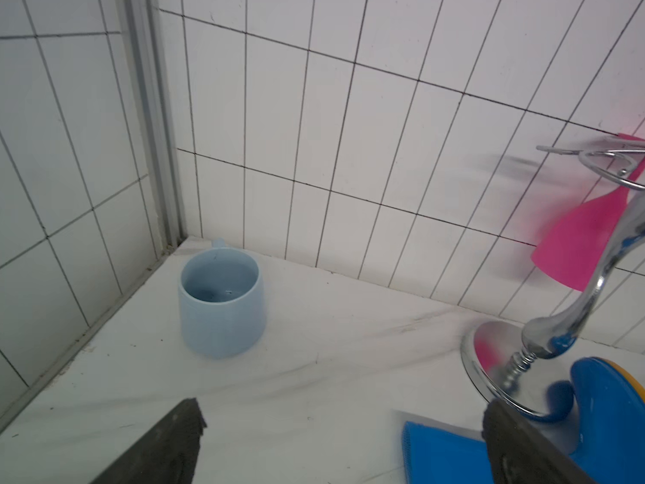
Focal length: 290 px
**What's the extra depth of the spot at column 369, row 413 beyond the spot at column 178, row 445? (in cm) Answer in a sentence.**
The depth of the spot at column 369, row 413 minus the depth of the spot at column 178, row 445 comes out to 24.6 cm.

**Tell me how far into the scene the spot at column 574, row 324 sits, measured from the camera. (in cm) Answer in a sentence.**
The spot at column 574, row 324 lies at roughly 32.2 cm from the camera.

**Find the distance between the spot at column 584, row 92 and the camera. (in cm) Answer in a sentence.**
The depth at the spot at column 584, row 92 is 34.3 cm.

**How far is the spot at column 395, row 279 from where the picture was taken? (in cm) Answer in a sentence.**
The spot at column 395, row 279 appears at a camera distance of 52.4 cm.

